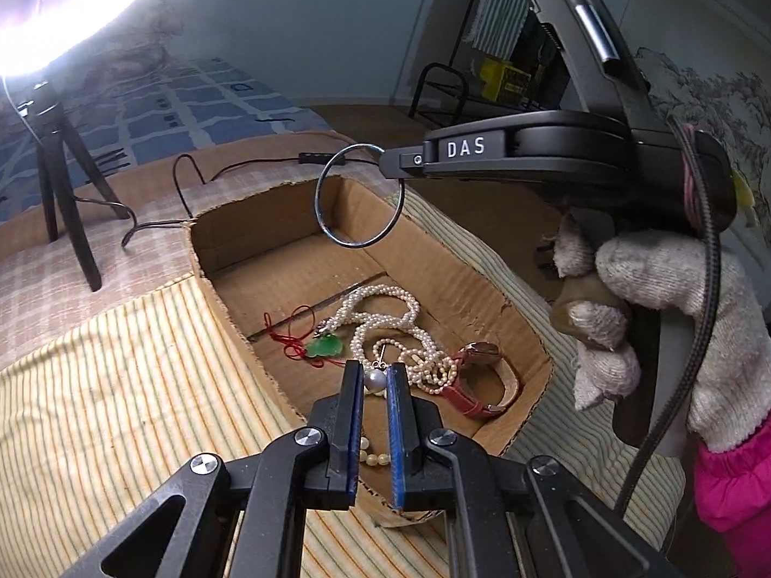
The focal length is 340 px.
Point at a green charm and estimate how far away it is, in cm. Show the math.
Position in the image: (323, 347)
Edges: (306, 345), (342, 345)
Apparent span = 342 − 306 = 36 px
Actual span ≈ 2.7 cm
Depth = focal length × actual span / apparent span = 340 × 2.7 / 36 = 25.5 cm
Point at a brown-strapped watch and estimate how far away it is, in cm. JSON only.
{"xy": [474, 354], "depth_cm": 24.0}
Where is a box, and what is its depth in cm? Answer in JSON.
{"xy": [263, 254], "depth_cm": 29.5}
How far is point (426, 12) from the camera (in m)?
1.466
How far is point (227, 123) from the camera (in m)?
0.546
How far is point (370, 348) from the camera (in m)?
0.255
